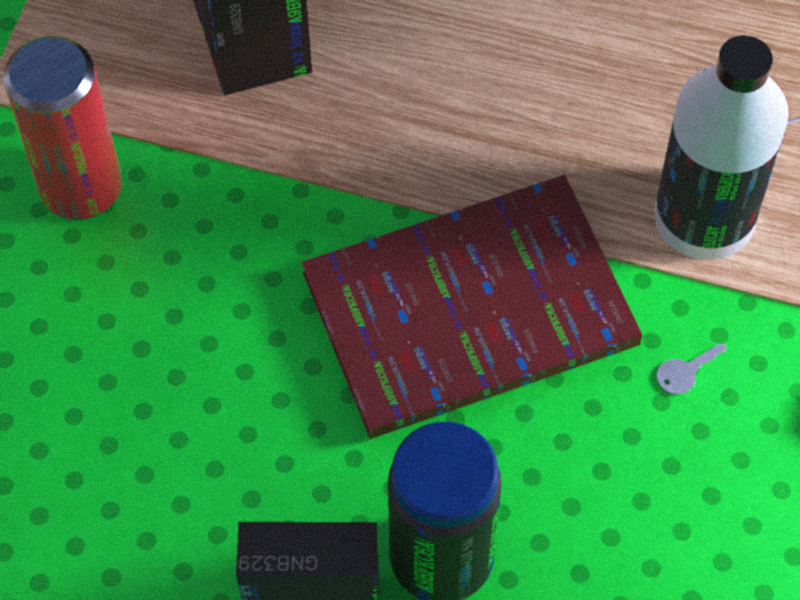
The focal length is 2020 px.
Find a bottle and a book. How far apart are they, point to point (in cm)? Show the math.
Bottle: at (721, 152), depth ≈ 115.5 cm
Book: at (469, 305), depth ≈ 123.5 cm
Gap across the image ≈ 16.6 cm
Depth gap = 123.5 - 115.5 = 8.0 cm
Distance = sqrt(gap across the image^2 + depth gap^2) = sqrt(16.6^2 + 8.0^2) = 18.4 cm
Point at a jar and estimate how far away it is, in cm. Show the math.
Pixel: (443, 511)
Opposite edges: (388, 510), (498, 510)
Apparent span = 498 - 388 = 110 px
Actual span ≈ 5.9 cm
Distance from the camera = focal length * actual span / apparent span = 2020 * 5.9 / 110 = 108.3 cm
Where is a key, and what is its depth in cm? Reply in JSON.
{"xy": [684, 371], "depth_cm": 122.9}
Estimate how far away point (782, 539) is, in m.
1.182
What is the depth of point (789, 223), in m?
1.276
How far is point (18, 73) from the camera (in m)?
1.175
